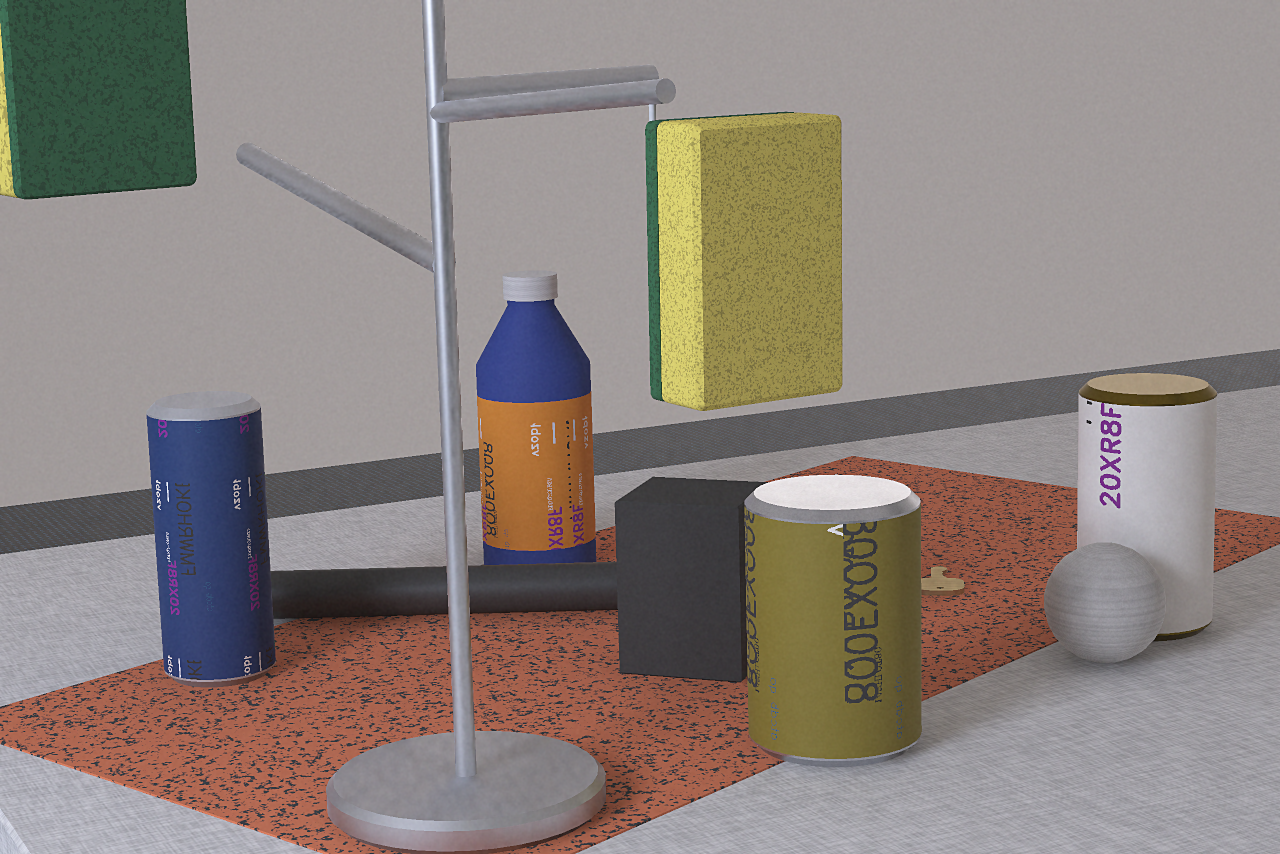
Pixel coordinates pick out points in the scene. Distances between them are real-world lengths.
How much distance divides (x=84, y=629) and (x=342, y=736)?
24.3 cm

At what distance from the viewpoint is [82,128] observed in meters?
0.792

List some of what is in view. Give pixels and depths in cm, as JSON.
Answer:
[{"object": "key", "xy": [941, 584], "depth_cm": 125.0}]

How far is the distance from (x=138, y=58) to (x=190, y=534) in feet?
1.142

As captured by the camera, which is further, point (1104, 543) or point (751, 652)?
point (1104, 543)

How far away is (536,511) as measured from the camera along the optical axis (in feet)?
4.237

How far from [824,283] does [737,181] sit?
0.167ft

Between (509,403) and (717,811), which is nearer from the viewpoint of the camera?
(717,811)

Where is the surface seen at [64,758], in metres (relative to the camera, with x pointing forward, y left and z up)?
(1.022, 0.249, -0.143)

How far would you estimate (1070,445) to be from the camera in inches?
63.23

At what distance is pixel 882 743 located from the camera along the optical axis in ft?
3.224

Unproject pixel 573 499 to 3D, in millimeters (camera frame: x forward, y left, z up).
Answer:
(1298, 36, -40)

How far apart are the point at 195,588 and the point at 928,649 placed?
351 millimetres

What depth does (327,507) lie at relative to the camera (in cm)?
544.8

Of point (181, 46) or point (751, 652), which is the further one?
point (751, 652)

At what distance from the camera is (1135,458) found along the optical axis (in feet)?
3.704

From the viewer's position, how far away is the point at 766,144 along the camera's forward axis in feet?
2.530

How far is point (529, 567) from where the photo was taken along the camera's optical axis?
122.1 cm
